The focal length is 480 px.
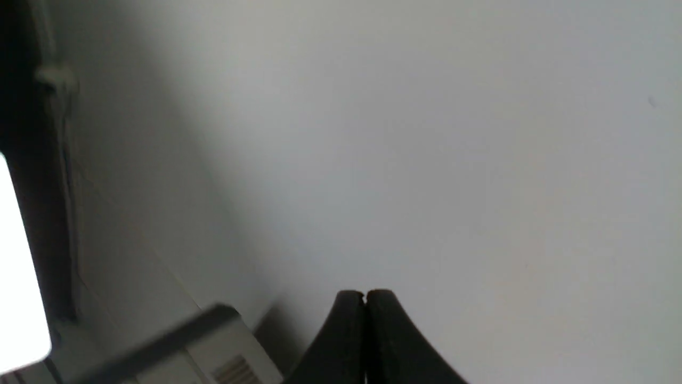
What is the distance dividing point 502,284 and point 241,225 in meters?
0.262

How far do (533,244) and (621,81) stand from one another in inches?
3.76

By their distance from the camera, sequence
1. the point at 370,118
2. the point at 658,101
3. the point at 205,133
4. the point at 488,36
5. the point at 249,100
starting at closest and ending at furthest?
the point at 658,101 < the point at 488,36 < the point at 370,118 < the point at 249,100 < the point at 205,133

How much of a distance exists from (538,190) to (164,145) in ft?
1.296

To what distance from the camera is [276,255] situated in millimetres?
439

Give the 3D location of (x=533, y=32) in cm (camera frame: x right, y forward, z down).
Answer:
(9.0, 23.9, -8.3)

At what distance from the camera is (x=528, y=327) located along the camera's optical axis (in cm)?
28.7

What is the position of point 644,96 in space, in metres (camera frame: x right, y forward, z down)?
(0.130, 0.215, -0.046)

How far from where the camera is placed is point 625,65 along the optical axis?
0.712ft

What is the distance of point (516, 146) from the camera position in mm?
260

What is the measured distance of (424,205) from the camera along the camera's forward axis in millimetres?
313

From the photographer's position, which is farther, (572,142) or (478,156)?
(478,156)

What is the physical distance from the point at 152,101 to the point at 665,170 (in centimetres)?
45.8

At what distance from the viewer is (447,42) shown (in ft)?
0.886

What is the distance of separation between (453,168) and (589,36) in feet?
0.328

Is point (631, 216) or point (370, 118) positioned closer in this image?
point (631, 216)

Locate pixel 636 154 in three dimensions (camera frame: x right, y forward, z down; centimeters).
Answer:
(13.1, 22.4, -2.1)

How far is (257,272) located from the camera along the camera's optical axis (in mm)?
468

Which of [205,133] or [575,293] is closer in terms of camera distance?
[575,293]

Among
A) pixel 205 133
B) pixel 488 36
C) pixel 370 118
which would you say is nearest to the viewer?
pixel 488 36

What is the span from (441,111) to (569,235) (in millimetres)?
98

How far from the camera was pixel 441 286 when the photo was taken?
12.63 inches

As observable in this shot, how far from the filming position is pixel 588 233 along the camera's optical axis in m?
0.248
